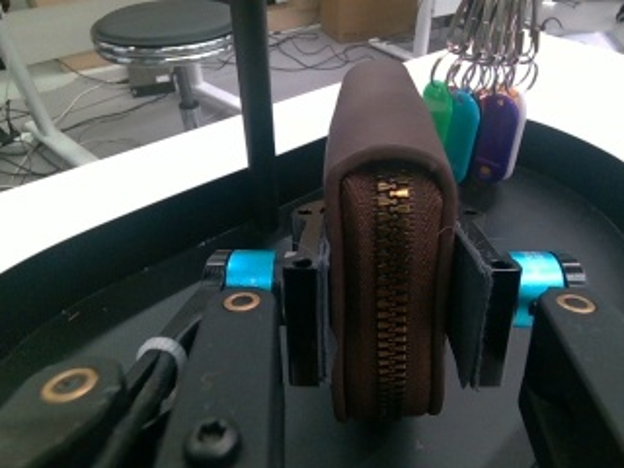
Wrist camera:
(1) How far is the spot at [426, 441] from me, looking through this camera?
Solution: Approximately 12.9 cm.
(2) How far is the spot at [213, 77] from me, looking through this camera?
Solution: Approximately 198.0 cm.
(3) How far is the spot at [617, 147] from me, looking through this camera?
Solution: Approximately 25.8 cm.
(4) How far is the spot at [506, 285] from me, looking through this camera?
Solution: Approximately 7.4 cm.
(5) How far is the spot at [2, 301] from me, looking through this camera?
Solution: Approximately 15.1 cm.
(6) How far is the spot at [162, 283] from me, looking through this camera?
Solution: Approximately 18.1 cm.
